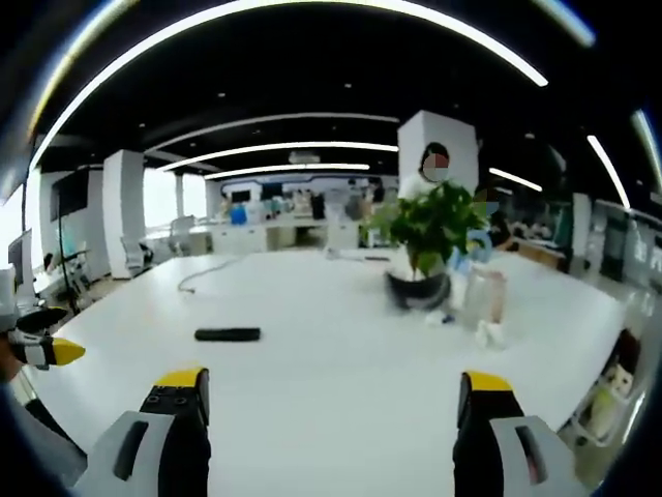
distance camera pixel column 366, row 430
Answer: ~21 cm
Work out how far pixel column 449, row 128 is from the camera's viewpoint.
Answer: ~222 cm
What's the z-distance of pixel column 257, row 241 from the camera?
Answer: ~248 cm
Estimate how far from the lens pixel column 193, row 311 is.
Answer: ~49 cm
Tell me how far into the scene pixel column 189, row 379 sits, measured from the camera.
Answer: ~8 cm
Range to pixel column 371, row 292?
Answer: ~61 cm
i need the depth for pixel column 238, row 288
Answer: ~65 cm
